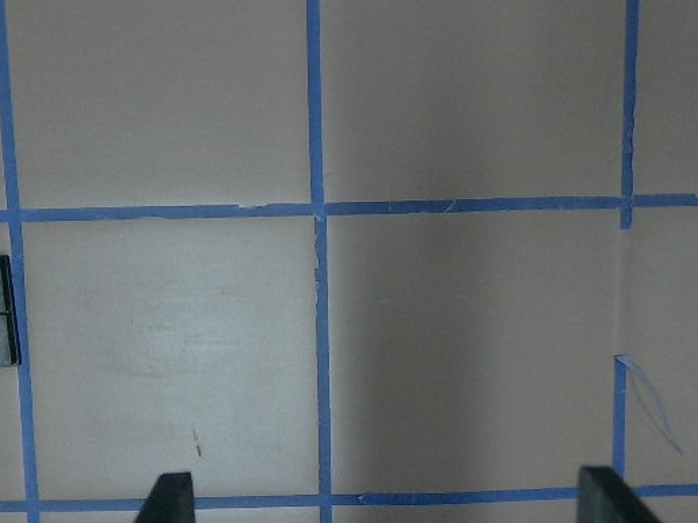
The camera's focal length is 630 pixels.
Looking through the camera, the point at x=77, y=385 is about fifty centimetres away.
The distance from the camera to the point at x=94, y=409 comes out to fifty centimetres.
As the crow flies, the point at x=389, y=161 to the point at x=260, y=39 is thirteen centimetres.
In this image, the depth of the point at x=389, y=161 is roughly forty-nine centimetres.
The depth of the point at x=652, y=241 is fifty centimetres.
